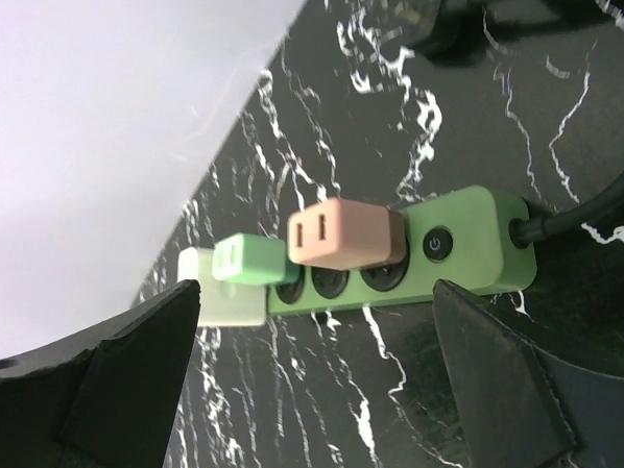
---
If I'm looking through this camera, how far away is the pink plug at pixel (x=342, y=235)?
179 mm

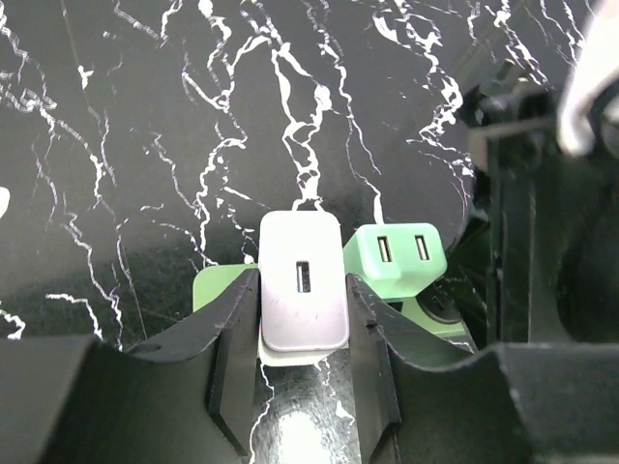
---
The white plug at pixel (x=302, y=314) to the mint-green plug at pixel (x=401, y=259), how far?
57 mm

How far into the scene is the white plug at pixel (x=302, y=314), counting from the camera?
130 mm

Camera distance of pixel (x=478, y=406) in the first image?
106 mm

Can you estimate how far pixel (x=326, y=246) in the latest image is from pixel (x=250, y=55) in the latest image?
194 mm

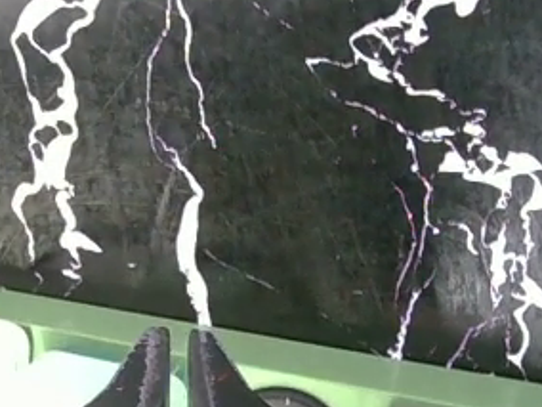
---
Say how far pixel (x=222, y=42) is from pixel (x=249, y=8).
12 mm

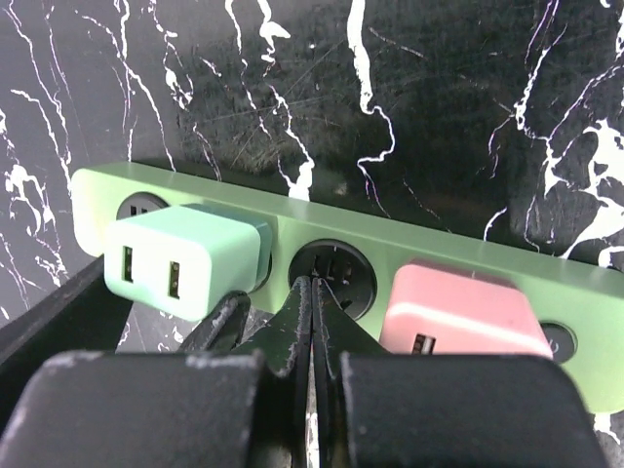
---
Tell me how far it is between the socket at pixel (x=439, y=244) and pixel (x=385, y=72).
71 mm

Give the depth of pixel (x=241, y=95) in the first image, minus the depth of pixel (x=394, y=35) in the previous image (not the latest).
226 mm

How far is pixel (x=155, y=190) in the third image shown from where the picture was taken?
229 mm

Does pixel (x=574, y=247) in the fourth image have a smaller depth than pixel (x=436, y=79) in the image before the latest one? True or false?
true

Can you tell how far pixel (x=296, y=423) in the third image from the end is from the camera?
214 mm

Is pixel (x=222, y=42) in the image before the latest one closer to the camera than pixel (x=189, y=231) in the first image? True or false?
true

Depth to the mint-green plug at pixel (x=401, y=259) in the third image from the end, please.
164 mm

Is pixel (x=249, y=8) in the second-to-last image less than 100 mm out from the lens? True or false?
false

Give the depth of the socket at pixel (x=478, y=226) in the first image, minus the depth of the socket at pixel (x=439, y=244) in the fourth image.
30 mm

